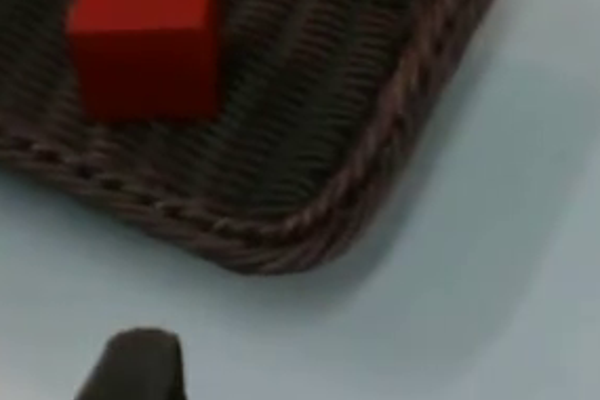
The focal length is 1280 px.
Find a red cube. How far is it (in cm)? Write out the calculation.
Position in the image: (142, 28)
Opposite edges: (66, 29), (217, 25)
Apparent span = sqrt((217 - 66)**2 + (29 - 25)**2) = 151 px
Actual span ~ 5.3 cm
Distance = focal length * actual span / apparent span = 1280 * 5.3 / 151 = 44.9 cm
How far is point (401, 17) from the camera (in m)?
0.511
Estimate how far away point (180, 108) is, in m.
0.477
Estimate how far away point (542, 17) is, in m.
0.523
